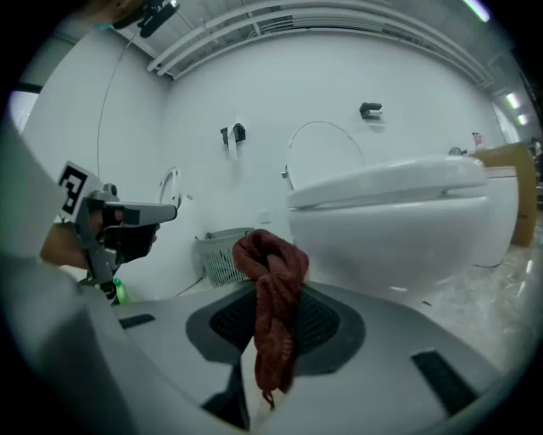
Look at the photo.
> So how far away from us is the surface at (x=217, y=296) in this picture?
about 7.2 cm
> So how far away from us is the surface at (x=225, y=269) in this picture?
about 61.2 cm
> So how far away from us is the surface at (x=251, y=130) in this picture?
about 92.7 cm
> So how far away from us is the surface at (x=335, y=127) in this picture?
about 53.6 cm
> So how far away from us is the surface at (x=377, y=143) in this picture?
about 75.4 cm
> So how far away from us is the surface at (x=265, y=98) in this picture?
about 87.4 cm
